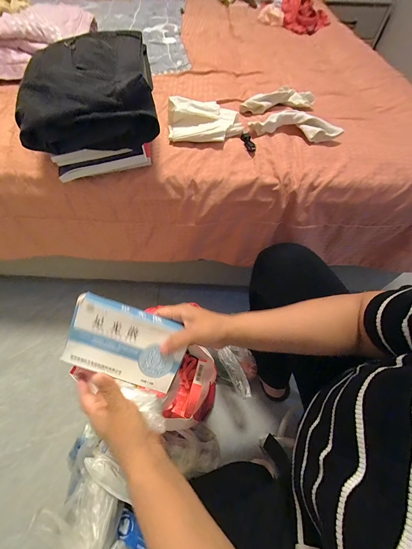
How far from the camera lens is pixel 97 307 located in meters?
0.300

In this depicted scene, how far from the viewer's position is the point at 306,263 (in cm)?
50.4

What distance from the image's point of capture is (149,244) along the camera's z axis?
2.007 ft

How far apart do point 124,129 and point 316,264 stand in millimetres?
433

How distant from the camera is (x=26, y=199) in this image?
20.09 inches

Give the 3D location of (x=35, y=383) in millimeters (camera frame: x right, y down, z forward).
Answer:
(-542, 346, 710)

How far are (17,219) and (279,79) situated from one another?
0.862 metres

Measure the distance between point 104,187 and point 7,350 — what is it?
0.697 m

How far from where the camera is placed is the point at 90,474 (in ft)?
1.525

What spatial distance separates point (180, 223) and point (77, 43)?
0.355 m

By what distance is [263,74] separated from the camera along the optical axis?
2.627 ft

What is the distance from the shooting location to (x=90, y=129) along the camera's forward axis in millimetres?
407

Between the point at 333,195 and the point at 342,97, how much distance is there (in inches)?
15.52

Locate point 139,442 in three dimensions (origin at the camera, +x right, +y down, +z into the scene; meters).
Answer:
(-0.077, 0.195, 0.263)

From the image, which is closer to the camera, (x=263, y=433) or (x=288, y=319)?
(x=288, y=319)

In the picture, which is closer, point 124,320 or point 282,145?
point 124,320

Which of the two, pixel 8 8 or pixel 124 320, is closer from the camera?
pixel 124 320

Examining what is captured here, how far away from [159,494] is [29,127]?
0.543 metres

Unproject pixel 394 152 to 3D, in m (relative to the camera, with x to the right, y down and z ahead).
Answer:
(0.386, -0.248, 0.543)

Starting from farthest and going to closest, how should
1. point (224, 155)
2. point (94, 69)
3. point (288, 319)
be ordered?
1. point (224, 155)
2. point (94, 69)
3. point (288, 319)

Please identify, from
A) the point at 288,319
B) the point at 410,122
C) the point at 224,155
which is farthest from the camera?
the point at 410,122

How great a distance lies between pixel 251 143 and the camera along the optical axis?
535 mm

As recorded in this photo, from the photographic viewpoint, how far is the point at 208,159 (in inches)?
20.32
